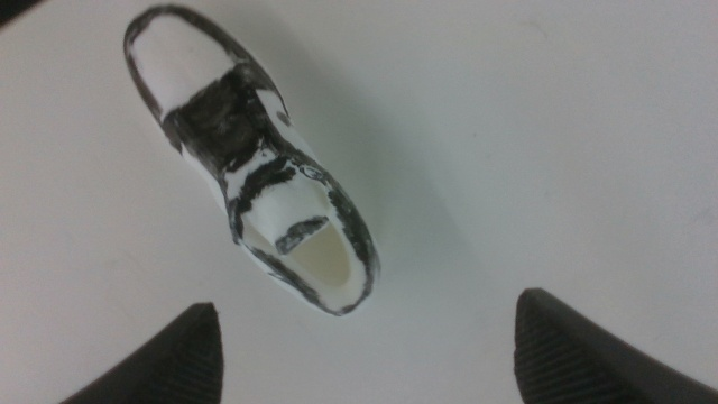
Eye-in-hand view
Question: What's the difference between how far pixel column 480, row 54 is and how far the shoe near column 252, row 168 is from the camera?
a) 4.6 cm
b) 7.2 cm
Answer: b

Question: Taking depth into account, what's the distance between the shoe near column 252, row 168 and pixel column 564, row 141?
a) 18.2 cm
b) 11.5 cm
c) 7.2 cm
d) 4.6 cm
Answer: a

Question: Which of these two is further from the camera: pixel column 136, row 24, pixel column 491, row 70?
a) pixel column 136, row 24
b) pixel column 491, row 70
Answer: b

